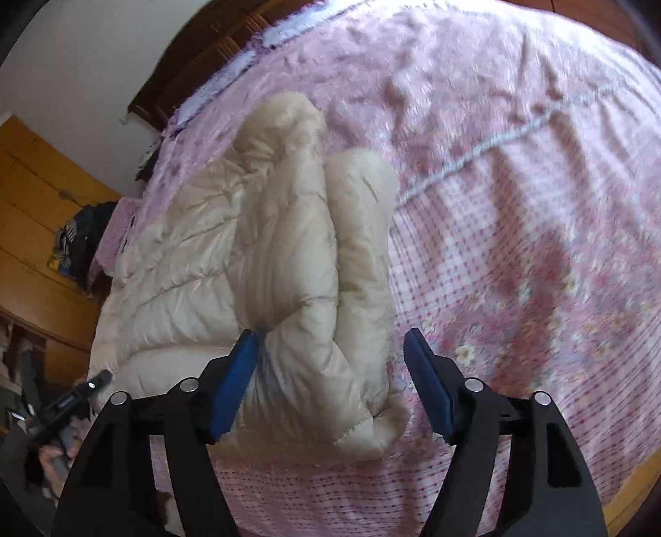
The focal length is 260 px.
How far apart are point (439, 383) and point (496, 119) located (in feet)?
0.68

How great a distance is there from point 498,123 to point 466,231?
0.10 m

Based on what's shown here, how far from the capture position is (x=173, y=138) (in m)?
1.15

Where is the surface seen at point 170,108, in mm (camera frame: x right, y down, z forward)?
(-1192, -1198, 1379)

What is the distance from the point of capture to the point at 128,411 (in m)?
0.05

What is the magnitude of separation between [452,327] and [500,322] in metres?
0.03

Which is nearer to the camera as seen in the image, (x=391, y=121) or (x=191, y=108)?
(x=391, y=121)

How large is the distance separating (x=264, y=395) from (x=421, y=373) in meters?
0.07

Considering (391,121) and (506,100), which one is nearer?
(506,100)

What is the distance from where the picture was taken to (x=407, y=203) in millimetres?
184

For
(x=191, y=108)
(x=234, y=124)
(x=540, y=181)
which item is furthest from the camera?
(x=191, y=108)

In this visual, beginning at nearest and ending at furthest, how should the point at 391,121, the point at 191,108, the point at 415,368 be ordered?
1. the point at 415,368
2. the point at 391,121
3. the point at 191,108

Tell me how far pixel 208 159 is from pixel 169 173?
43.5 centimetres

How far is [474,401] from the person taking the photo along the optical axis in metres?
0.06

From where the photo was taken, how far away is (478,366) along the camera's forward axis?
0.389 ft

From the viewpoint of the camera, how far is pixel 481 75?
17.4cm

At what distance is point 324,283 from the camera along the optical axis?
0.370ft

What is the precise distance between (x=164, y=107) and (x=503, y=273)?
2192mm

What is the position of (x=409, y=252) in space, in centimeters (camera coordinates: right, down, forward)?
(5.2, -1.1, 16.8)

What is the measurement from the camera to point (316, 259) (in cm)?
11.5

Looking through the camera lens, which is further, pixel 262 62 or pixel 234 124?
pixel 262 62

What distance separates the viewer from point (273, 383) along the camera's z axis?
106 mm

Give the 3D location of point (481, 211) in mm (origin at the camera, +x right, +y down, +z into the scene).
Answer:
(102, -39, 151)
